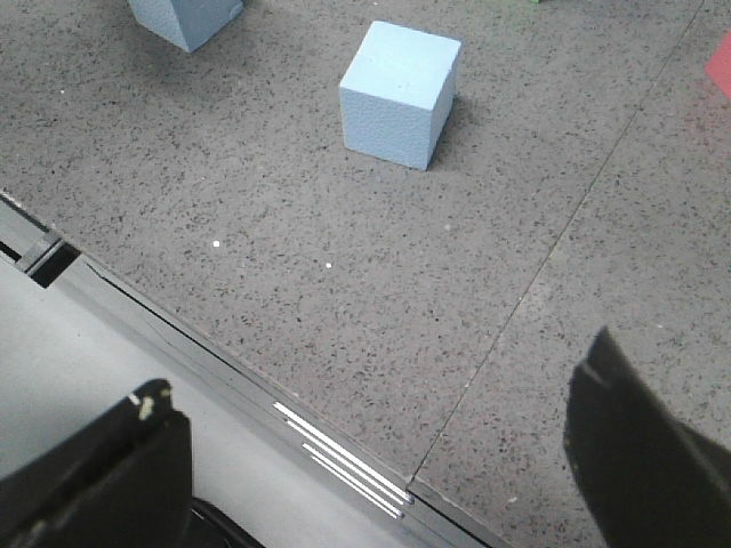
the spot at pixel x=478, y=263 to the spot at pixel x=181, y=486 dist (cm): 26.2
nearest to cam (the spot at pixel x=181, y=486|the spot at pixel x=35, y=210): spot at pixel x=181, y=486
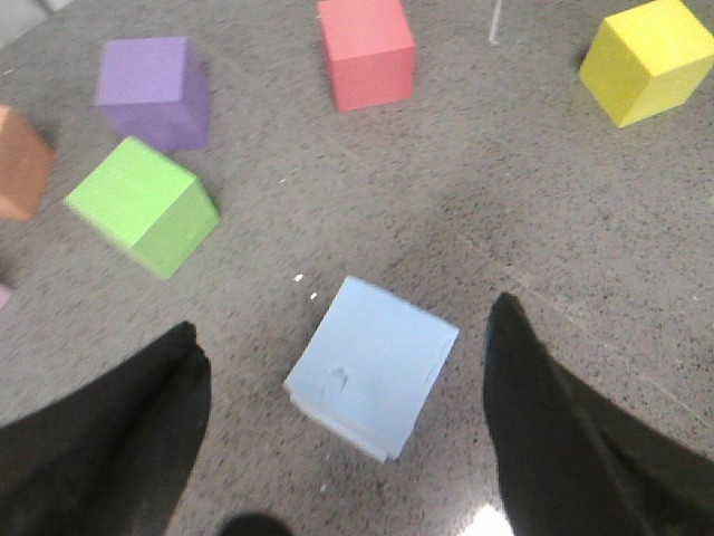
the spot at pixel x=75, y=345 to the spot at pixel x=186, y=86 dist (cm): 19.7
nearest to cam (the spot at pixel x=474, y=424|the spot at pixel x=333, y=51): spot at pixel x=474, y=424
